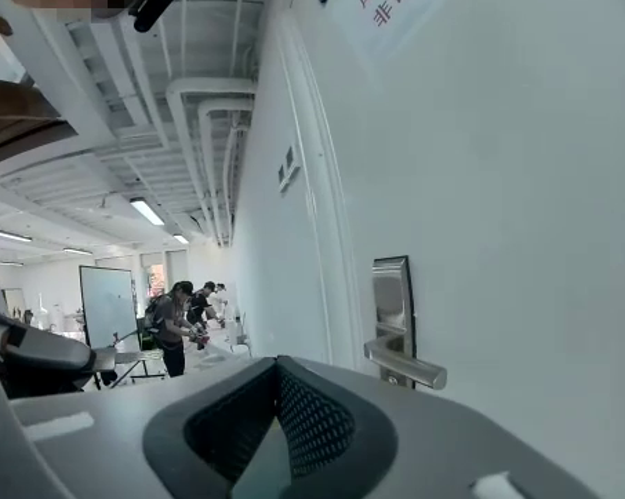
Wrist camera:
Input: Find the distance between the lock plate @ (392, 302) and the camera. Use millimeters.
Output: 302 mm
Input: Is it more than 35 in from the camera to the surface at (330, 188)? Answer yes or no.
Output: no
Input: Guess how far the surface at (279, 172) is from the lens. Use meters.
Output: 0.762 m
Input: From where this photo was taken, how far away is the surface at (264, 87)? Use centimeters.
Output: 86.5 cm
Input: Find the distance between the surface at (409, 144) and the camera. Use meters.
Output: 0.251 m
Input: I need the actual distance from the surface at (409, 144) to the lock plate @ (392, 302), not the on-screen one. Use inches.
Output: 8.7 in
